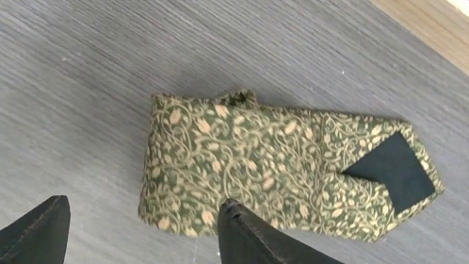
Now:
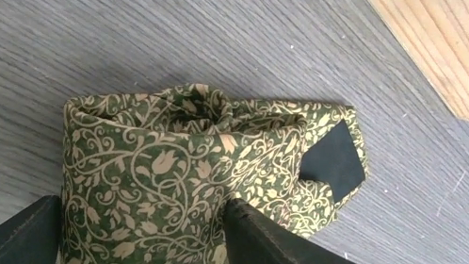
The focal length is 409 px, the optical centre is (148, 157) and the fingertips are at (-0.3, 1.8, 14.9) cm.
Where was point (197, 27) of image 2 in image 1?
[260, 57]
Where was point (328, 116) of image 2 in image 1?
[380, 127]
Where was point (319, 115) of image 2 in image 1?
[371, 126]
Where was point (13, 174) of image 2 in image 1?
[134, 144]
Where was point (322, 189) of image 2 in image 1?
[377, 188]
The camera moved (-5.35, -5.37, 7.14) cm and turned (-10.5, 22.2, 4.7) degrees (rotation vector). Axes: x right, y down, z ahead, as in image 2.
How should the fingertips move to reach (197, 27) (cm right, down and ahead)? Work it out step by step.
In image 1: (260, 57)
Lens distortion: small
Corrected for the turn = (260, 57) rotated by (10.5, -22.2, -4.7) degrees = (88, -27)
Parallax in x = 88 − 197 = -109 px
Pixels from centre = 88 − 148 = -60 px
Depth = (focal length × move right − pixels from centre × move ahead) / parallax = (409 × (-5.35) − (-60) × 7.14) / (-109) = (-2188.15 − (-428.4)) / (-109) = -1759.75 / (-109) = 16.1 cm
Right of the camera = (x − centre x) × depth / focal length = (197 − 148) × 16.1 / 409 = 1.9 cm
Down from the camera = (y − centre y) × depth / focal length = (27 − 157) × 16.1 / 409 = -5.1 cm
Offset = (right, down, depth) − fingertips = (1.9, -5.1, 16.1) − (-0.3, 1.8, 14.9) = (2.2, -6.9, 1.2) cm
Would the fingertips close on that exact spot? no
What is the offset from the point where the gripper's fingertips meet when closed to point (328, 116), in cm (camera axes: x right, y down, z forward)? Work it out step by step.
In image 1: (380, 127)
Lens distortion: small
Corrected for the turn = (380, 127) rotated by (10.5, -22.2, -4.7) degrees = (199, 46)
Parallax in x = 199 − 328 = -129 px
Pixels from centre = 199 − 148 = 51 px
Depth = (focal length × move right − pixels from centre × move ahead) / parallax = (409 × (-5.35) − 51 × 7.14) / (-129) = (-2188.15 − 364.14) / (-129) = -2552.29 / (-129) = 19.8 cm
Right of the camera = (x − centre x) × depth / focal length = (328 − 148) × 19.8 / 409 = 8.7 cm
Down from the camera = (y − centre y) × depth / focal length = (116 − 157) × 19.8 / 409 = -2.0 cm
Offset = (right, down, depth) − fingertips = (8.7, -2.0, 19.8) − (-0.3, 1.8, 14.9) = (9.0, -3.8, 4.9) cm
Would the fingertips close on that exact spot? no
